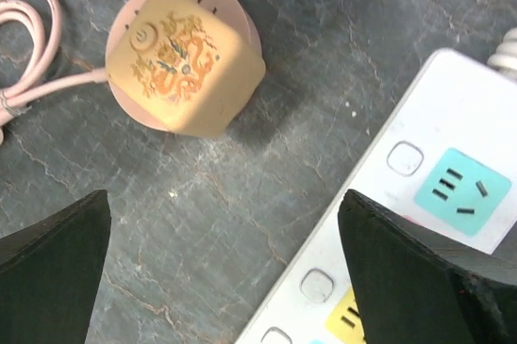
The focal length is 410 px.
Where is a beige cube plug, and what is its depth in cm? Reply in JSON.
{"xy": [184, 65], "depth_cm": 18.9}
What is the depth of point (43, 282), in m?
0.10
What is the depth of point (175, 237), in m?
0.28
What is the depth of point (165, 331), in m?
0.28
